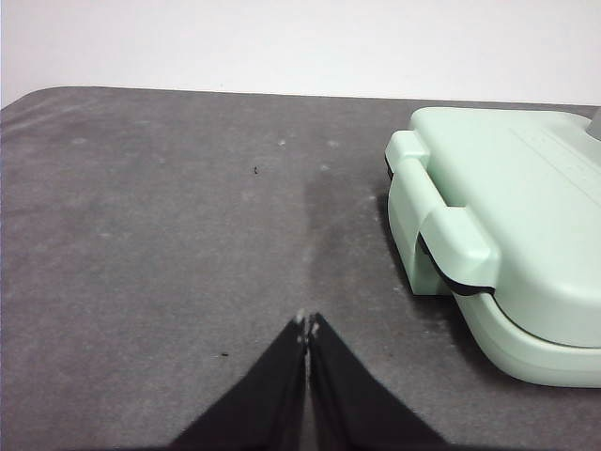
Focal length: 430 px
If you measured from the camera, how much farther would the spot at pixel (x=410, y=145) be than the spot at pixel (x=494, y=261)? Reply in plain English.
The spot at pixel (x=410, y=145) is farther by 11.4 cm.

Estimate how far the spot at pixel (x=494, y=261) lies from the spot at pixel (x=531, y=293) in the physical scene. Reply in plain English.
They're about 2.5 cm apart.

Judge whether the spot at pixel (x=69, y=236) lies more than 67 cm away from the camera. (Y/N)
N

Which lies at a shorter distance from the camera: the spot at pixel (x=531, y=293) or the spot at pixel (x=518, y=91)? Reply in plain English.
That would be the spot at pixel (x=531, y=293).

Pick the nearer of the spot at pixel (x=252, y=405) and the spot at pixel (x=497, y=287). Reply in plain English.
The spot at pixel (x=252, y=405) is closest.

